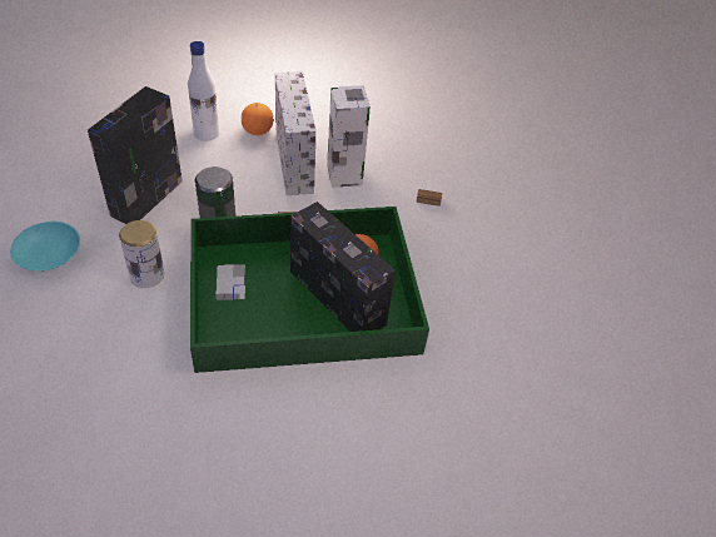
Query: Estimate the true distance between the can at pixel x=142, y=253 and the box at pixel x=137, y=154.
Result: As the crow flies, the can at pixel x=142, y=253 to the box at pixel x=137, y=154 is 0.22 metres.
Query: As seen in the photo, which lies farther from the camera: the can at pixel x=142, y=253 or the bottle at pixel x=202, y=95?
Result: Seen from the camera, of the can at pixel x=142, y=253 and the bottle at pixel x=202, y=95 the further one is the bottle.
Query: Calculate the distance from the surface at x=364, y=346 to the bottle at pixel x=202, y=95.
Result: Measured point to point, the surface at x=364, y=346 and the bottle at pixel x=202, y=95 are 0.69 metres apart.
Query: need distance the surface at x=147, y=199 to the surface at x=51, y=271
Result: The real-world distance between the surface at x=147, y=199 and the surface at x=51, y=271 is approximately 0.23 metres.
